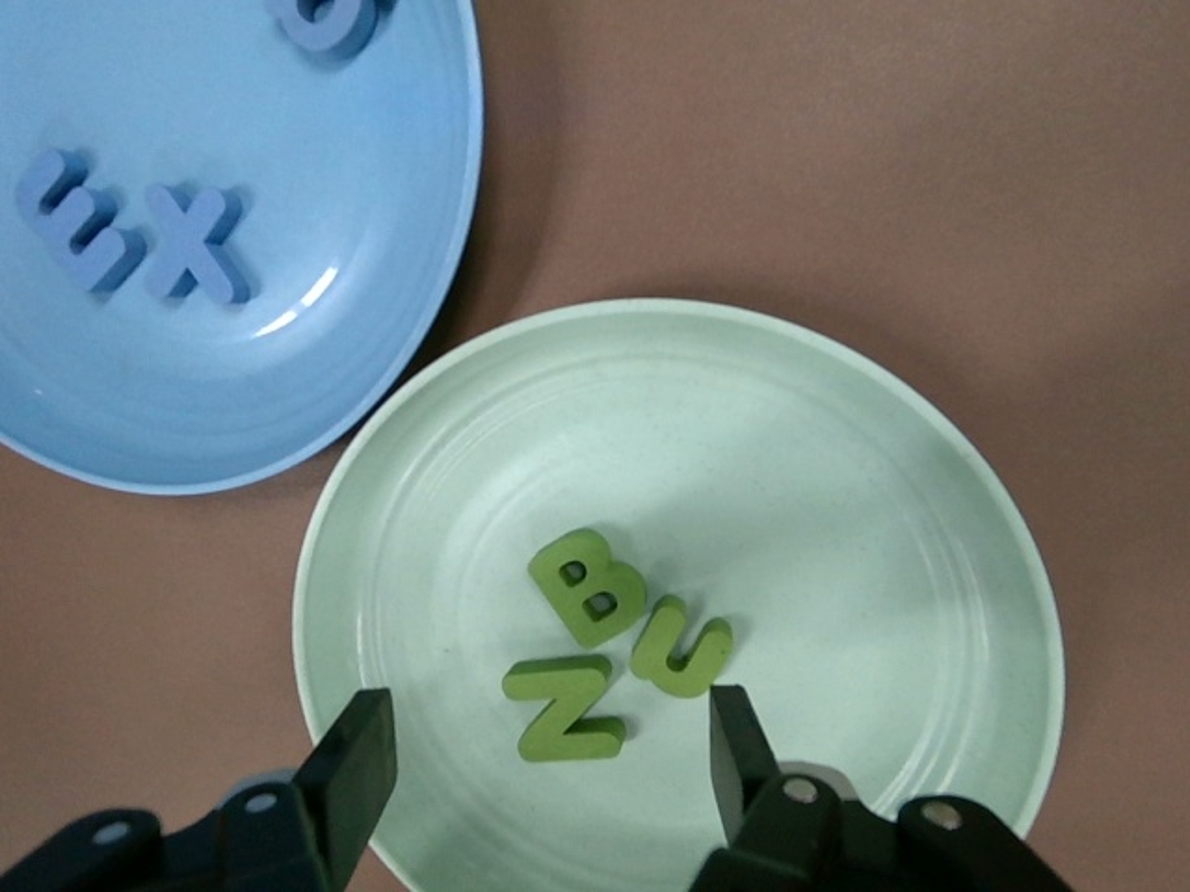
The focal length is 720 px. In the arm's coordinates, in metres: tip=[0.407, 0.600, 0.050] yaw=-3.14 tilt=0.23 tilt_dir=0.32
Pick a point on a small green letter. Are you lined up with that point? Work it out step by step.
Small green letter: pixel (683, 677)
Going straight down, the gripper lands at: (588, 637)
Offset right in the picture: about 0.027 m
Offset up in the picture: about -0.010 m
Picture right, in the arm's axes = (cos(yaw), sin(yaw)) = (cos(-3.14), sin(-3.14)) = (-1.000, -0.002)
Picture up, in the arm's axes = (-sin(yaw), cos(yaw)) = (0.002, -1.000)
Move = offset right * picture right + offset up * picture up = 0.027 * (-1.000, -0.002) + (-0.010) * (0.002, -1.000) = (-0.027, 0.010) m
Goal = tip + move = (0.407, 0.600) + (-0.027, 0.010) = (0.380, 0.610) m
Length of the move = sqrt((-0.027)^2 + 0.010^2) = 0.029 m
Lined up (within 0.02 m)? 0.029 >= 0.02, so no
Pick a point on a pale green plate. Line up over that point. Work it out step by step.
Pale green plate: pixel (778, 484)
Going straight down, the gripper lands at: (588, 637)
Offset right in the picture: about 0.051 m
Offset up in the picture: about 0.043 m
Picture right, in the arm's axes = (cos(yaw), sin(yaw)) = (cos(-3.14), sin(-3.14)) = (-1.000, -0.002)
Picture up, in the arm's axes = (-sin(yaw), cos(yaw)) = (0.002, -1.000)
Move = offset right * picture right + offset up * picture up = 0.051 * (-1.000, -0.002) + 0.043 * (0.002, -1.000) = (-0.051, -0.043) m
Goal = tip + move = (0.407, 0.600) + (-0.051, -0.043) = (0.356, 0.557) m
Length of the move = sqrt((-0.051)^2 + (-0.043)^2) = 0.067 m
Lined up before the move (within 0.02 m)? 0.067 >= 0.02, so no
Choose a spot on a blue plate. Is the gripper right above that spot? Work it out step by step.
Blue plate: pixel (138, 389)
Going straight down, the gripper lands at: (588, 637)
Offset right in the picture: about -0.141 m
Offset up in the picture: about 0.068 m
Picture right, in the arm's axes = (cos(yaw), sin(yaw)) = (cos(-3.14), sin(-3.14)) = (-1.000, -0.002)
Picture up, in the arm's axes = (-sin(yaw), cos(yaw)) = (0.002, -1.000)
Move = offset right * picture right + offset up * picture up = -0.141 * (-1.000, -0.002) + 0.068 * (0.002, -1.000) = (0.141, -0.068) m
Goal = tip + move = (0.407, 0.600) + (0.141, -0.068) = (0.548, 0.532) m
Length of the move = sqrt(0.141^2 + (-0.068)^2) = 0.157 m
Lined up (within 0.02 m)? 0.157 >= 0.02, so no
